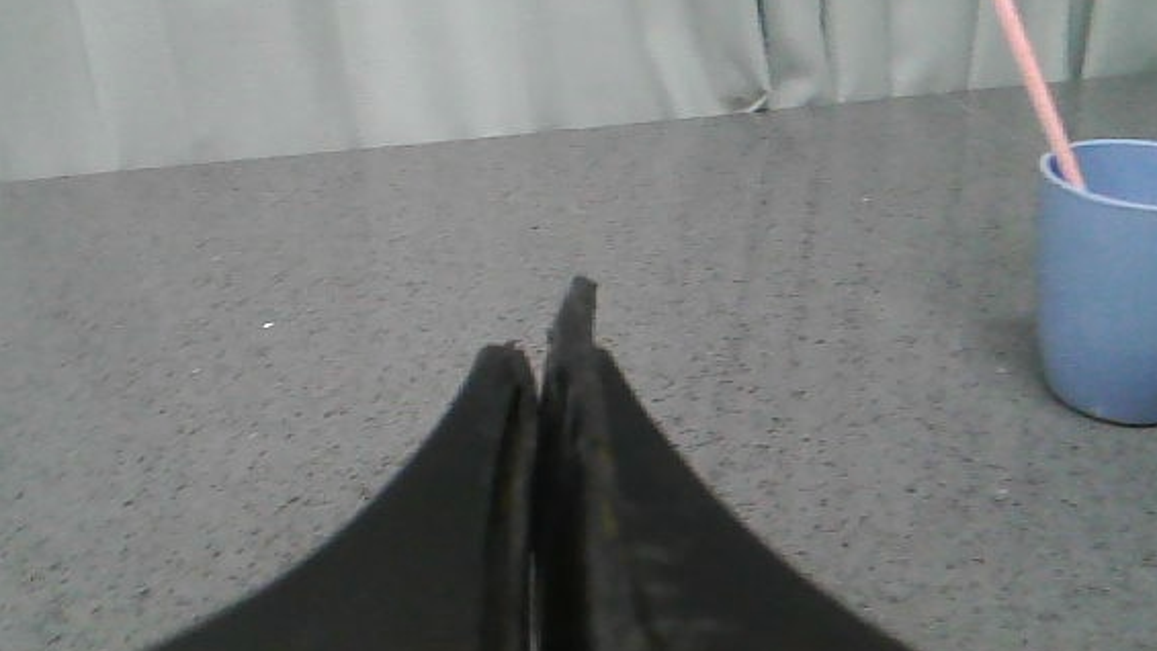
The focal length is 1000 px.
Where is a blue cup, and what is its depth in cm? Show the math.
Pixel: (1119, 242)
Endpoints: (1122, 140), (1122, 422)
Apparent size = 422 - 140 = 282 px
Real size: about 12.0 cm
Distance from the camera = focal length * real size / apparent size = 1000 * 12.0 / 282 = 42.6 cm
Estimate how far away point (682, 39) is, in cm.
82.6
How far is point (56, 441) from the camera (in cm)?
45.5
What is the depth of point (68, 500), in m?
0.416
